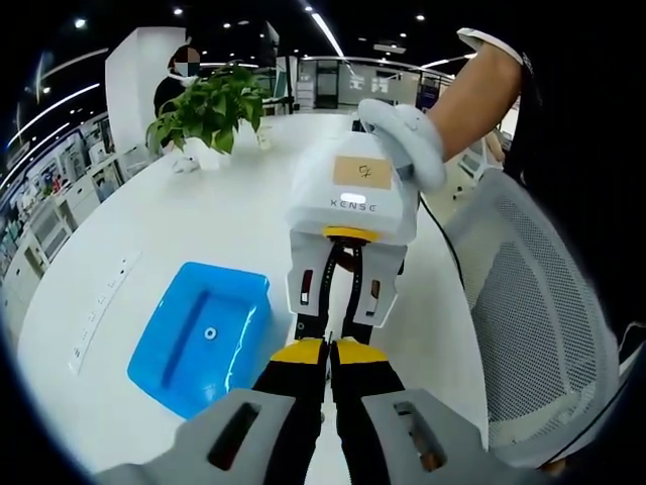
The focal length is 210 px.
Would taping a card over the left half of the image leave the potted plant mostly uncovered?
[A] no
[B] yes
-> [A] no
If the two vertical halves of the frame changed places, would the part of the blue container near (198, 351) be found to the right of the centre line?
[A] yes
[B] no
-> [A] yes
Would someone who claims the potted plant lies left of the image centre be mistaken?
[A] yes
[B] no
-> [B] no
